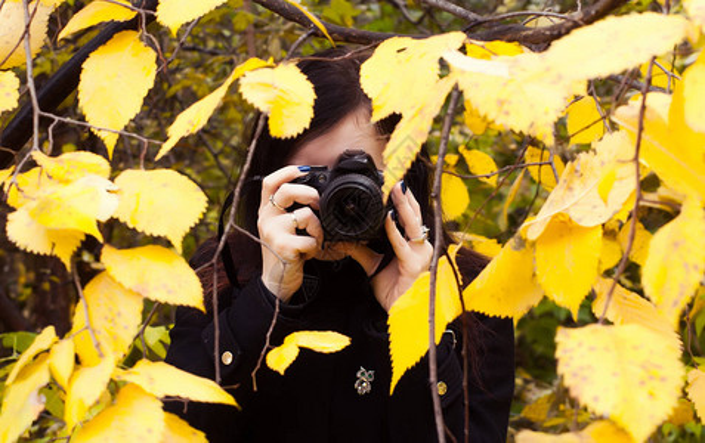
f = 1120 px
depth from camera for the leaf with serrated edge at pixel (419,318)
Answer in centimeters. Roughly is fine.
94 centimeters

What is the longest dimension of the leaf with serrated edge at pixel (419,318) (centimeters)? Roughly is fine.
13 centimeters

